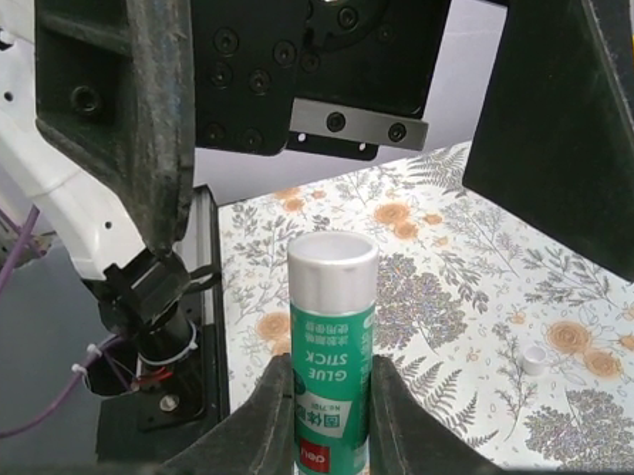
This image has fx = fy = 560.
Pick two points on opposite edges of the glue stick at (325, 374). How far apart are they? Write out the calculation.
Actual size ≈ 1.7 cm
Endpoints: (294, 374), (370, 374)
Size in the image = 370 - 294 = 76 px
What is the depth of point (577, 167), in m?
0.123
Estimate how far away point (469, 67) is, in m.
0.778
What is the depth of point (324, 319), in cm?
11.8
